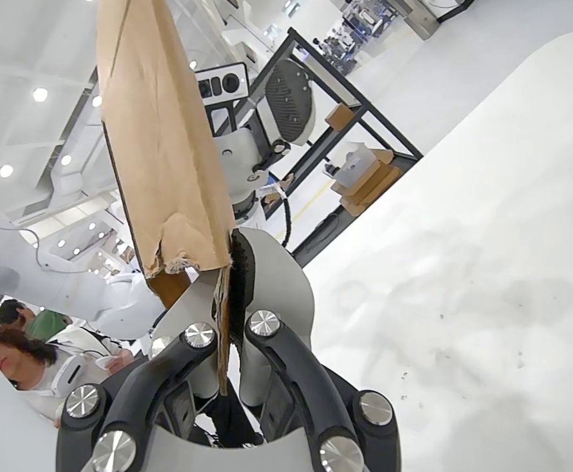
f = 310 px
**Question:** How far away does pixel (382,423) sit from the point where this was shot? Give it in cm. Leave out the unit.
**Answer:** 7.1

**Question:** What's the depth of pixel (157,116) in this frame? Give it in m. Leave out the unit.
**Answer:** 0.095

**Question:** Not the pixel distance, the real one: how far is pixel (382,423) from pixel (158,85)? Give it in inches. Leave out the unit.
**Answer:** 4.5

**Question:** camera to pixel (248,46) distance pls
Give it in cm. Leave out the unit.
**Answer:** 537.6

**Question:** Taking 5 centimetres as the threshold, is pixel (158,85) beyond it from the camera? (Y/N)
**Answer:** Y

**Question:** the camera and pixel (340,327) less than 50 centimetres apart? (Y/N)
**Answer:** Y

